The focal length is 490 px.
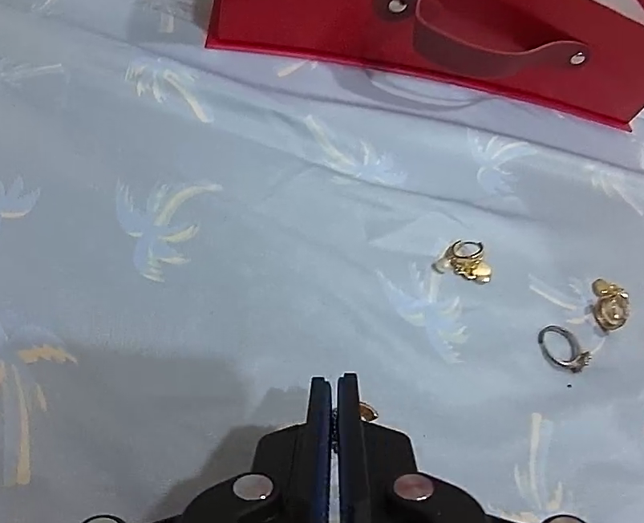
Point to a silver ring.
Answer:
[563,347]

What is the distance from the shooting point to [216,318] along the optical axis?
0.538 ft

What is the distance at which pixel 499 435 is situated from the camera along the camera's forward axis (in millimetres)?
161

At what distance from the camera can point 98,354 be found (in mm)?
146

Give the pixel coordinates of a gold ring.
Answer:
(611, 303)

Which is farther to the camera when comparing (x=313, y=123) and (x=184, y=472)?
(x=313, y=123)

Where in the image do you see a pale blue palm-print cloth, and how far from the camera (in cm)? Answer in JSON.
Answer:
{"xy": [54, 223], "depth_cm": 16.9}

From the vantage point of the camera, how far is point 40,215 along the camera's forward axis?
0.170 meters

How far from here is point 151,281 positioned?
166 mm

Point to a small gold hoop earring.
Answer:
(368,409)

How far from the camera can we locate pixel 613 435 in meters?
0.170

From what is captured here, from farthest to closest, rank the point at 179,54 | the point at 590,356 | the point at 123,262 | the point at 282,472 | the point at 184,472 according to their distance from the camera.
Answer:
the point at 179,54 > the point at 590,356 > the point at 123,262 > the point at 184,472 > the point at 282,472

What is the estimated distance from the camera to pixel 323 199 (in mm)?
206

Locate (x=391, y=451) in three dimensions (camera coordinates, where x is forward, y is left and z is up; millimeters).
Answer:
(93, -14, -38)

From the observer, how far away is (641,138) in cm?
33.4

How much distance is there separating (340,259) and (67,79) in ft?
0.550

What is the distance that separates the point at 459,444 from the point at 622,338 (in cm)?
11.0

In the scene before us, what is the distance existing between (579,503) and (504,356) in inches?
2.60

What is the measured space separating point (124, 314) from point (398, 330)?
97 millimetres

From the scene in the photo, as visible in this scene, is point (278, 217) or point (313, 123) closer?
point (278, 217)

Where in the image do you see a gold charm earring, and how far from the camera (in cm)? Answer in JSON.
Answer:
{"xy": [467, 259], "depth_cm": 20.1}

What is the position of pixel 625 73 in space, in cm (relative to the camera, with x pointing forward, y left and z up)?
(28.3, -21.3, 13.3)
